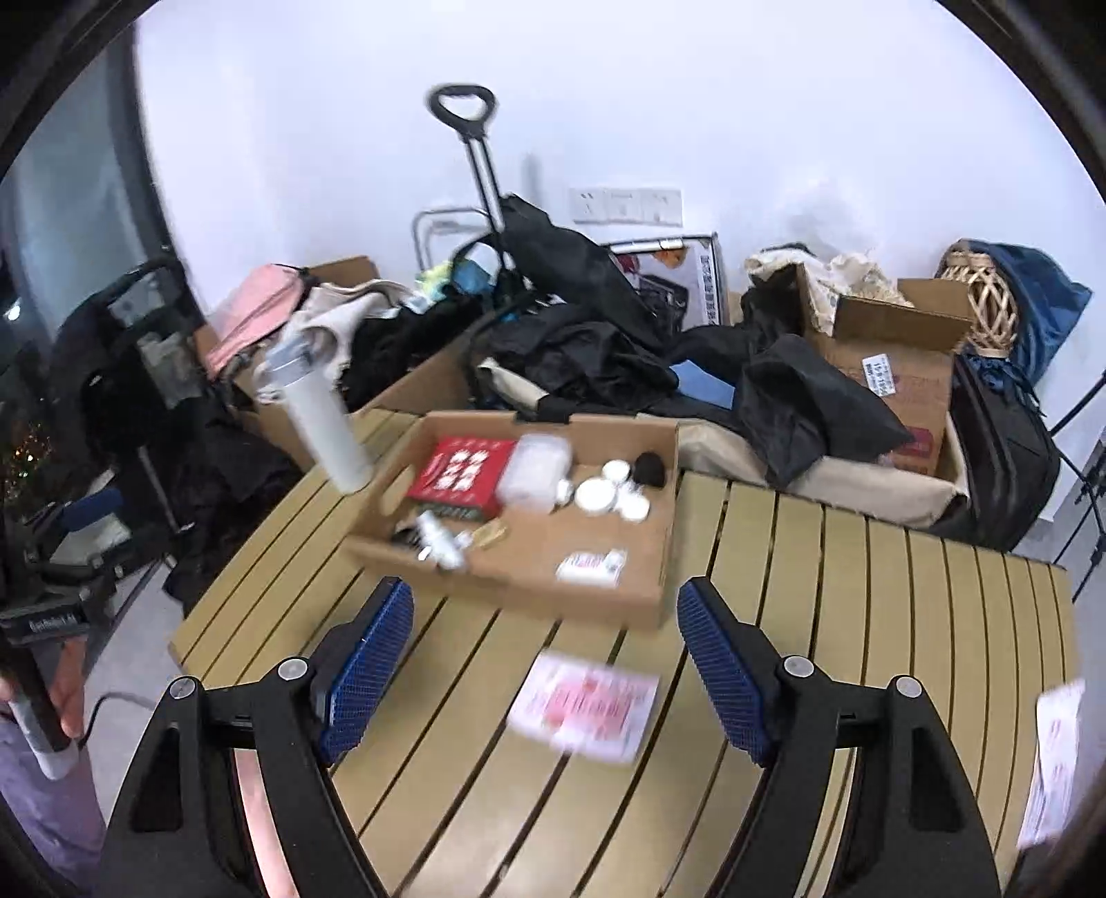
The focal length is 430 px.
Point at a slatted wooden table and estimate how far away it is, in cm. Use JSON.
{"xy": [863, 608], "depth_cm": 30.8}
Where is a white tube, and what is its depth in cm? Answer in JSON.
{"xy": [438, 539], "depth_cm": 43.1}
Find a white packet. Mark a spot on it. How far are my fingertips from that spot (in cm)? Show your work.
Where the fingertips would meet: at (549, 585), depth ≈ 12.9 cm
White packet: at (592, 566), depth ≈ 40.5 cm
Ahead = object depth − fingertip depth = 40.5 − 12.9 = 27.6 cm
Right of the fingertips ≈ 4.3 cm
Down from the fingertips ≈ 5.8 cm
Distance = √(ahead² + right² + down²) = √(27.6² + 4.3² + 5.8²) = 28.5 cm
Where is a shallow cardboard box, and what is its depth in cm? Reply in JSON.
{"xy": [525, 588], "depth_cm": 33.2}
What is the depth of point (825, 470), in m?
0.413
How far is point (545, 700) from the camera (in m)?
0.300
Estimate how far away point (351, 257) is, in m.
1.179
